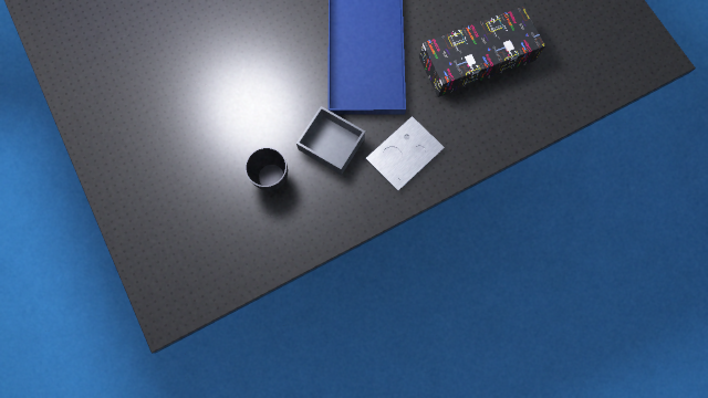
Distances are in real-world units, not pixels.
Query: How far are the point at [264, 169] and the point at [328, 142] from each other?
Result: 144mm
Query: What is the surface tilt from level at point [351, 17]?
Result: 0 deg
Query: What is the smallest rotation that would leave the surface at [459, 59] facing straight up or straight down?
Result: 0 deg
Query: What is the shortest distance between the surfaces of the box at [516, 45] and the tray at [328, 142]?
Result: 184mm
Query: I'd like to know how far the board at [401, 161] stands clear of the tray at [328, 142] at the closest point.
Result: 25mm
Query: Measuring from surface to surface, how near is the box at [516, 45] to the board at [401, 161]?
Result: 74mm
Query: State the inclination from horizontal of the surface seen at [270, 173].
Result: 0 deg
